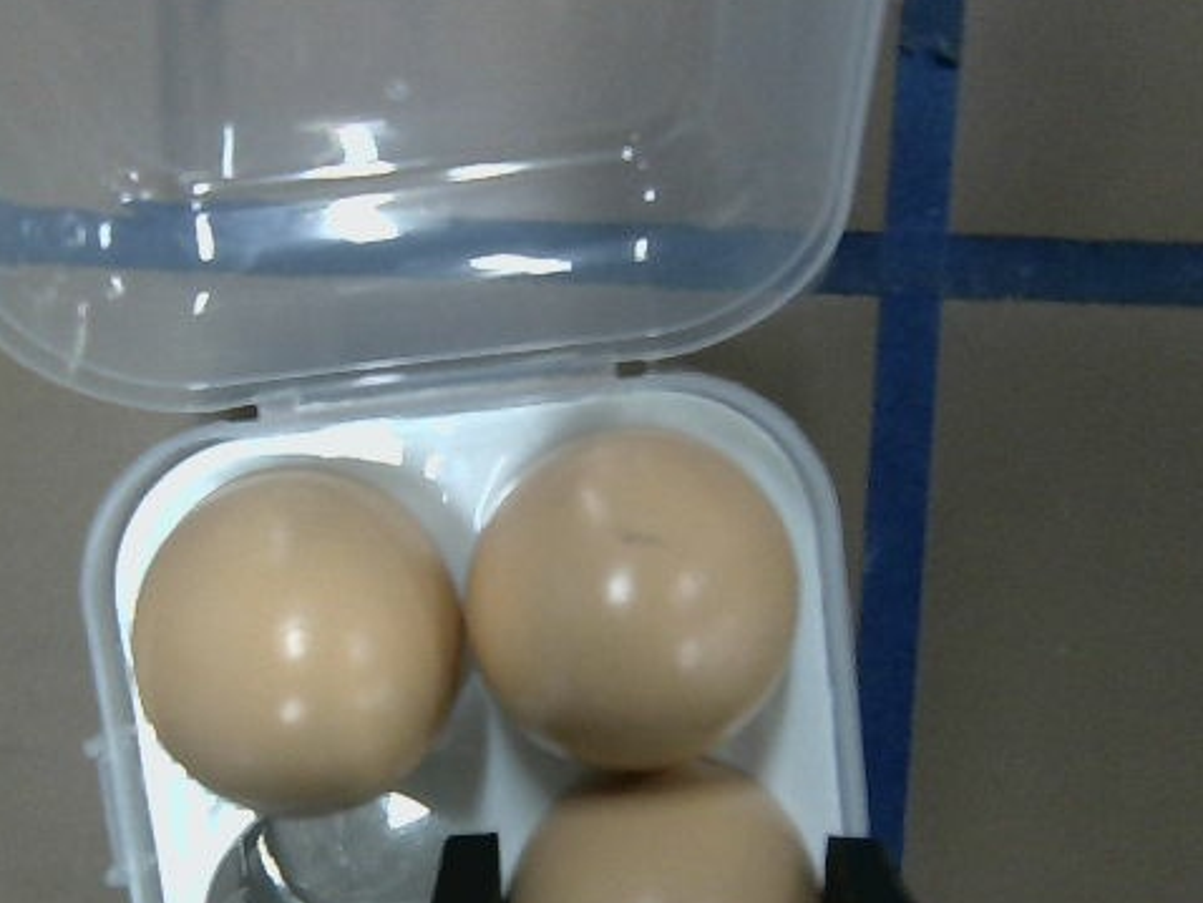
If the brown egg at x=298, y=627 and the tan egg at x=632, y=579 traded places, would the tan egg at x=632, y=579 end up to the left or right of the brown egg at x=298, y=627? -> left
Does nudging the tan egg at x=632, y=579 toward the right edge of the picture mean closing in on the brown egg at x=298, y=627 sideways? -> no
